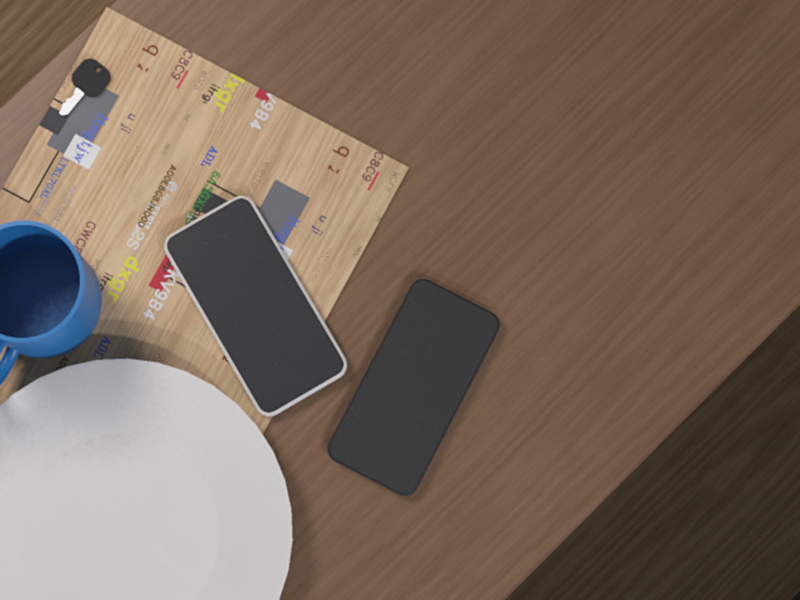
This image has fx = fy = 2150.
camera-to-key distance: 5.2 feet
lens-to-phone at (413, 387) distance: 5.1 feet
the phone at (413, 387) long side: 0.5 feet
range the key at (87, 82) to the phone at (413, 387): 1.1 feet
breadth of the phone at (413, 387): 0.2 feet
